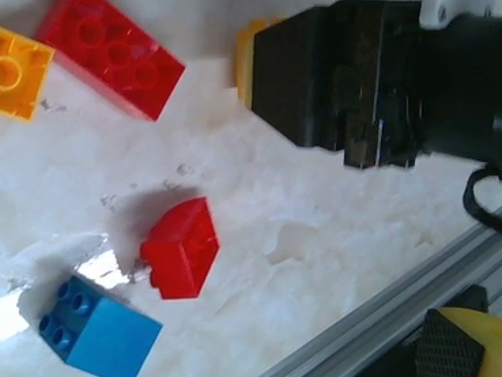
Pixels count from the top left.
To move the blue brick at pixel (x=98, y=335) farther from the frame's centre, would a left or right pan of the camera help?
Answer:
Right
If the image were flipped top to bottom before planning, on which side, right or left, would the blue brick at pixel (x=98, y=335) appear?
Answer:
Left
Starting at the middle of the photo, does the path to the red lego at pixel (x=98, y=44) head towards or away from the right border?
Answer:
Away from
